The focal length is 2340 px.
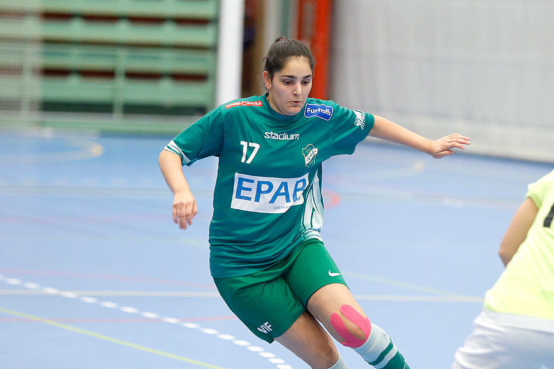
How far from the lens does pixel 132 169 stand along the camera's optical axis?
1198 inches

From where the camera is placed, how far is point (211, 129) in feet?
30.5

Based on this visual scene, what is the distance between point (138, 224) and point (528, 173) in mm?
13392

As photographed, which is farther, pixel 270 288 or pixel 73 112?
pixel 73 112

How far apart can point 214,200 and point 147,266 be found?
8.66 meters

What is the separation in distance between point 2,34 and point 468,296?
2306 cm

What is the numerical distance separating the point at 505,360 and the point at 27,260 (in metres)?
11.1

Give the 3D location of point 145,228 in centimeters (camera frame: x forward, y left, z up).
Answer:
(2168, 122, -40)

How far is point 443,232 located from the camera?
22.9 metres

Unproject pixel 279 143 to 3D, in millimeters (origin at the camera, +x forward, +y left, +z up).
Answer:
(9454, -9, 166)

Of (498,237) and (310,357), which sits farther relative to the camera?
(498,237)

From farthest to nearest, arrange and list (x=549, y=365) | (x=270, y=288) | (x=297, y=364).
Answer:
1. (x=297, y=364)
2. (x=270, y=288)
3. (x=549, y=365)

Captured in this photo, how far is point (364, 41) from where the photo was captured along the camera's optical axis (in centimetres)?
4282

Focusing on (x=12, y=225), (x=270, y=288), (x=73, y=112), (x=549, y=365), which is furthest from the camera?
(x=73, y=112)

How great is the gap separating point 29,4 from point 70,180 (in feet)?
39.6

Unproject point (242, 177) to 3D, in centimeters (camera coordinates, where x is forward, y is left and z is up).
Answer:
(936, 14, 3)

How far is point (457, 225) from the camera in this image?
78.1ft

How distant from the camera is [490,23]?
38290 mm

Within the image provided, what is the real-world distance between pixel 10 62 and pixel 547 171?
9.08 m

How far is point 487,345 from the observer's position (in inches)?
281

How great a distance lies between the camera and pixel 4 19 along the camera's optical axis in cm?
3879

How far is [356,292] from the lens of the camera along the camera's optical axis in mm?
16588

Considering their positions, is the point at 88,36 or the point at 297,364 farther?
the point at 88,36
